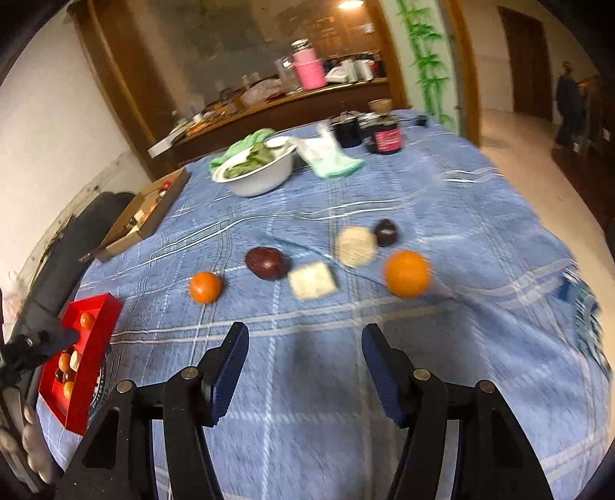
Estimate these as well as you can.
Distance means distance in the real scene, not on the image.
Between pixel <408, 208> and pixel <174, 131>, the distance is 119 cm.
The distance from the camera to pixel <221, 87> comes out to 83 cm.
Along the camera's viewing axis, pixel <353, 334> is 17 cm out.
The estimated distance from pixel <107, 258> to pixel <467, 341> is 67 cm.
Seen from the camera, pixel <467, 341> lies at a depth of 13 cm.
